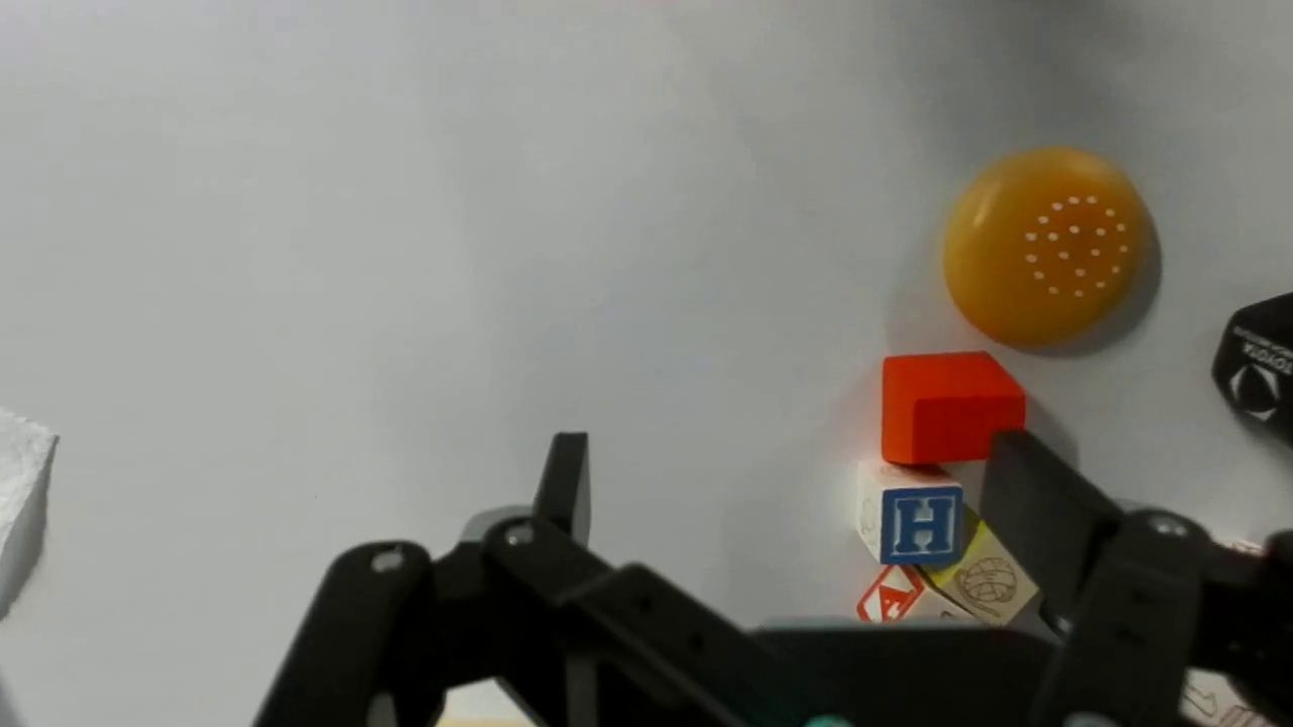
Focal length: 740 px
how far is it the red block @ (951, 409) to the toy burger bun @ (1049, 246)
The actual distance between the red block @ (951, 409) and the toy burger bun @ (1049, 246) is close to 6.4cm.
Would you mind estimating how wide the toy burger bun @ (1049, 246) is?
The toy burger bun @ (1049, 246) is approximately 6.7cm in width.
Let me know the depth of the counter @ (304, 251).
The estimated depth of the counter @ (304, 251) from the camera is 26.6cm.
